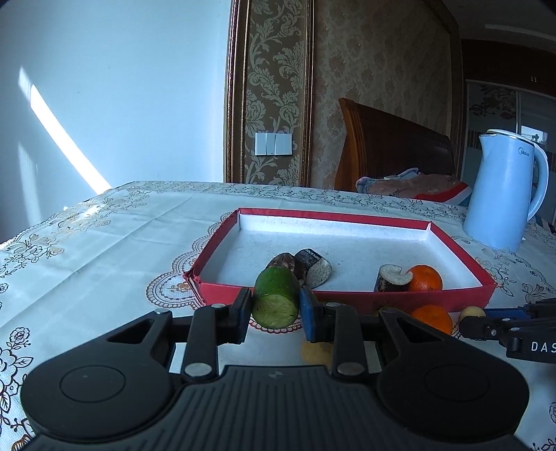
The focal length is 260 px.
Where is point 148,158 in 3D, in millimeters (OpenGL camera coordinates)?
(-443, 257, -815)

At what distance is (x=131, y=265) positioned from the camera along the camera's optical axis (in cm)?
28.3

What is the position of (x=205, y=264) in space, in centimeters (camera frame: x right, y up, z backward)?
(-7.1, -3.5, -25.9)

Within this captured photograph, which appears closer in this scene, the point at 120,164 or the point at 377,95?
the point at 120,164

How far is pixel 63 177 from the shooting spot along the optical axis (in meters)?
0.655

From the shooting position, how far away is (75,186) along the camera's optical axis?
0.692 m

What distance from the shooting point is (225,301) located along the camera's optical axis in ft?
0.712

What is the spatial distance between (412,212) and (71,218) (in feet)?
2.437

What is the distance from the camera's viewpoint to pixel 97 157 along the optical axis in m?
0.709

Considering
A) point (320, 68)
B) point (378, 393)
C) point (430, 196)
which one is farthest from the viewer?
point (430, 196)

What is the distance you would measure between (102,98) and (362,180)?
1157 mm

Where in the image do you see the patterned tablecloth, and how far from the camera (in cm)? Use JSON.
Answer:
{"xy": [104, 243], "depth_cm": 33.2}

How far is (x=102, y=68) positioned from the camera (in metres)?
0.604

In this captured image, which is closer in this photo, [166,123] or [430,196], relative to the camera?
[166,123]

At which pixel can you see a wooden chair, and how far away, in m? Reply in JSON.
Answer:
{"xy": [392, 152], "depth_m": 1.412}

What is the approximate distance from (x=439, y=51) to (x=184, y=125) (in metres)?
2.596

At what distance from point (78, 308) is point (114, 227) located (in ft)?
0.724

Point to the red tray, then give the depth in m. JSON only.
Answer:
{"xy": [347, 219], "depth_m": 0.384}

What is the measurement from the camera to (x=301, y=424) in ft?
0.138

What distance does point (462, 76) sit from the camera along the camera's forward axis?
2.141 m
